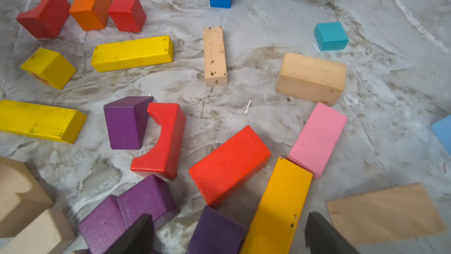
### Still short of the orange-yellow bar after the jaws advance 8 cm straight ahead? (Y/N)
N

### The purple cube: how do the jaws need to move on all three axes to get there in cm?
Head 1.0 cm left, 3.6 cm down and 1.4 cm forward.

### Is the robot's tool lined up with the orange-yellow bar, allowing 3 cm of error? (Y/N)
N

